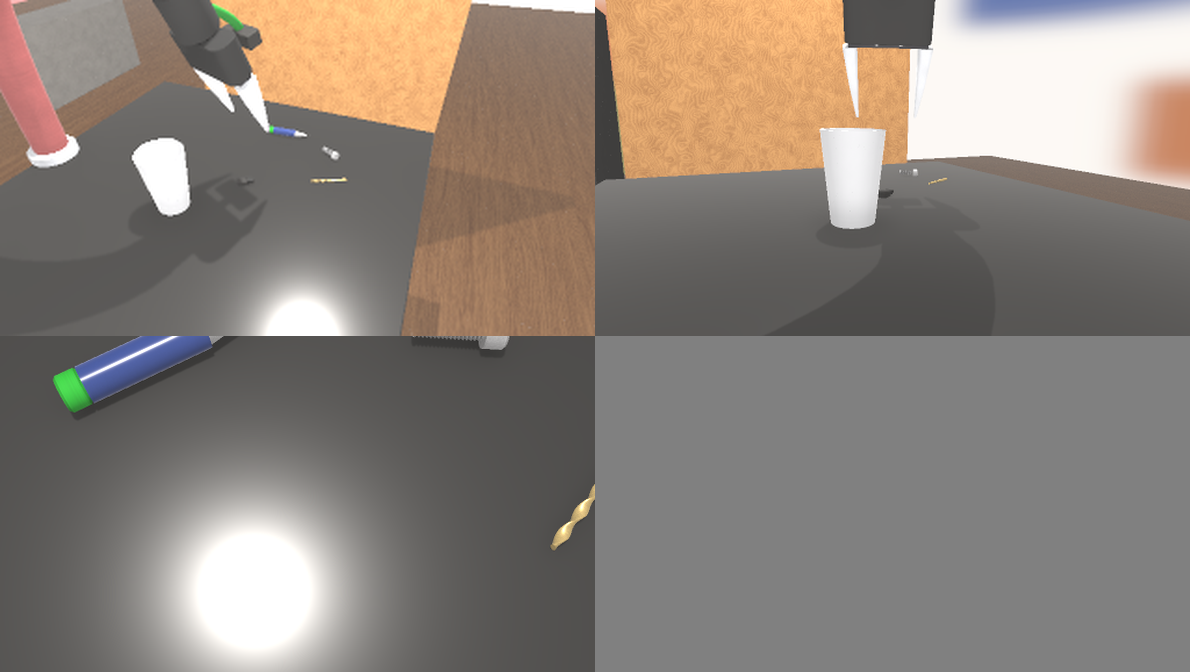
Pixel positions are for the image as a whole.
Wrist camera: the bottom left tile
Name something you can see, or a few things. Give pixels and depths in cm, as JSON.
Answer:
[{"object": "marker", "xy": [152, 352], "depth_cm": 26.3}]

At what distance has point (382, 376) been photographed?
27.6 cm

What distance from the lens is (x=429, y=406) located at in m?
0.273

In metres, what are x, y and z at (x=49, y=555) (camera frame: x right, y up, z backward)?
(-0.092, -0.019, -0.255)

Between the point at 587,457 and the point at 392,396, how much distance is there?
0.080m

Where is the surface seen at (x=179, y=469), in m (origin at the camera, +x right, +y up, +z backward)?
(-0.046, 0.013, -0.265)

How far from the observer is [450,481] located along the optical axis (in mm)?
265

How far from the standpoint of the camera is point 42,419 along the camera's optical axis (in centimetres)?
27.0

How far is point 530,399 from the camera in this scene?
0.900ft

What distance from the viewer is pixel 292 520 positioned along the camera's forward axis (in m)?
0.260

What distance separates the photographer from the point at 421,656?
0.246m

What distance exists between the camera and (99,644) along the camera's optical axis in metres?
0.247
